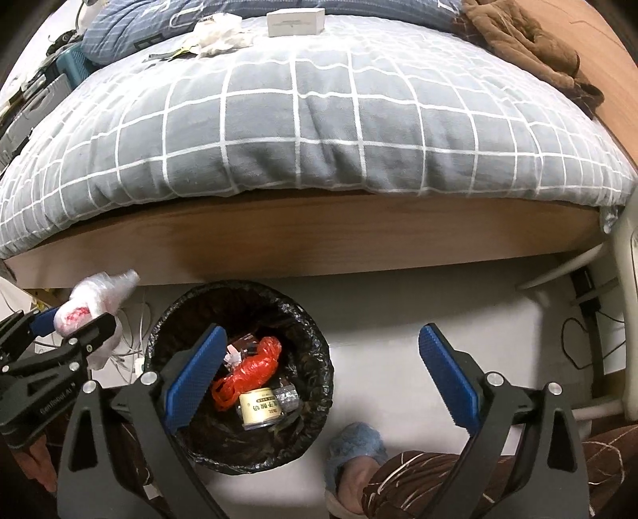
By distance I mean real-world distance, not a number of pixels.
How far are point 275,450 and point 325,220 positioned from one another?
0.974 feet

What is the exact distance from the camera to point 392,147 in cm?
15.4

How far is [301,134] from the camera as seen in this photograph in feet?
0.477

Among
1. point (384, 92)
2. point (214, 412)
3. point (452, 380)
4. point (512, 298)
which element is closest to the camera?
point (452, 380)

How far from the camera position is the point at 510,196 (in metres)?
0.187

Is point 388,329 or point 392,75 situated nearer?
point 392,75

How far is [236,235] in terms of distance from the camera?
24.7 centimetres

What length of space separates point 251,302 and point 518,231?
0.427 m

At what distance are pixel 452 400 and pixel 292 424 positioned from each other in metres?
0.329

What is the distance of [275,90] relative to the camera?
0.443 feet

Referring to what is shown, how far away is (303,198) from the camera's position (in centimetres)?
20.6

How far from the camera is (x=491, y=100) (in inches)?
6.17

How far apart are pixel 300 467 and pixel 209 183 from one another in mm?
589

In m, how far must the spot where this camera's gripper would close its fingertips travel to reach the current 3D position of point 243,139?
0.126

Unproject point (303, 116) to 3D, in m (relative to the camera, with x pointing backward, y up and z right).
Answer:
(-0.142, 0.094, -0.014)

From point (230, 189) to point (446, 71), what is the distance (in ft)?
0.801

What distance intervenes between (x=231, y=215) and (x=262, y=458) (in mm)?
300

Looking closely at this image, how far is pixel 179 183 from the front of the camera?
149mm

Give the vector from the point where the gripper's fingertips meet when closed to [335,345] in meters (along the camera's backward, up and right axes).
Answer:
(-0.422, -0.163, 0.022)

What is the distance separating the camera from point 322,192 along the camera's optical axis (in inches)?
8.10

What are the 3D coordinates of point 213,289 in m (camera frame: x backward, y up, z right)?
(-0.339, -0.043, -0.166)

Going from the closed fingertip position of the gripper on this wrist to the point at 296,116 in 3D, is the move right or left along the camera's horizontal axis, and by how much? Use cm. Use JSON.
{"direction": "left", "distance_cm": 2.0}

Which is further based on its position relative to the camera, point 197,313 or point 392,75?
point 197,313

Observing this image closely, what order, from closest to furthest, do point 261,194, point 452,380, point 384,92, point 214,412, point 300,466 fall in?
1. point 452,380
2. point 384,92
3. point 261,194
4. point 214,412
5. point 300,466

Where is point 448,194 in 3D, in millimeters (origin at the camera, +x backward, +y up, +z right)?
(-185, 56, 105)

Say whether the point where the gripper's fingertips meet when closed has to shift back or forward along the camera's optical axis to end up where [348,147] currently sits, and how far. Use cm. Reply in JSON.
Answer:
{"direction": "forward", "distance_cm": 2.3}

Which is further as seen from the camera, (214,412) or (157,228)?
(214,412)
